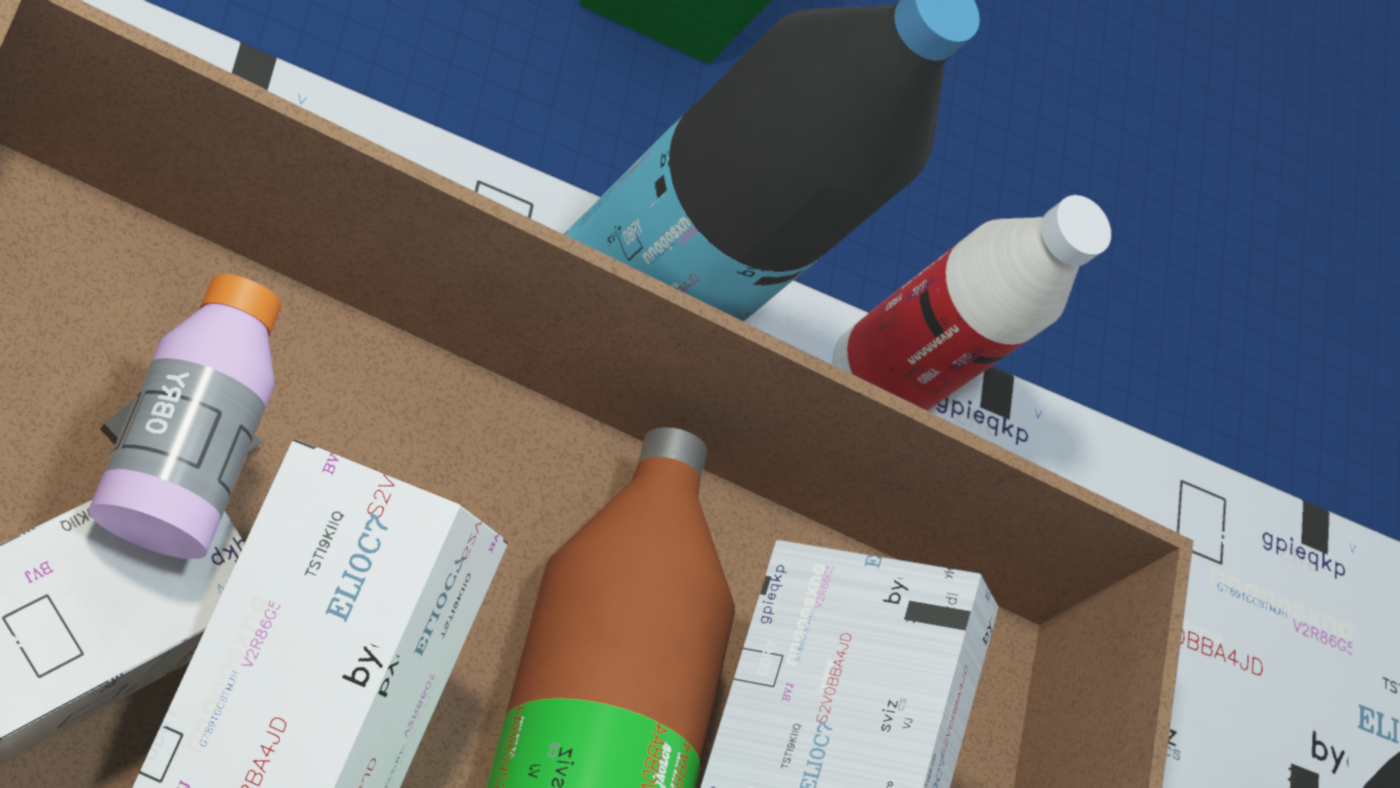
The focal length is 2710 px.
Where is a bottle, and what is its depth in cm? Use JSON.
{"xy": [192, 423], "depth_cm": 104.8}
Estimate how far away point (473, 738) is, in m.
1.200
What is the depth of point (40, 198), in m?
1.201
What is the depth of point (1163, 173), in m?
2.900
